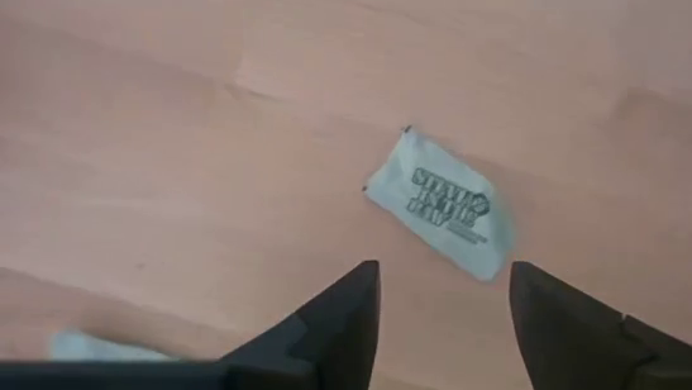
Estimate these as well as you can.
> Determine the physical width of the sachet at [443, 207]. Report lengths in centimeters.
3.4 cm
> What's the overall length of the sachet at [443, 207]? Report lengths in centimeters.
6.0 cm
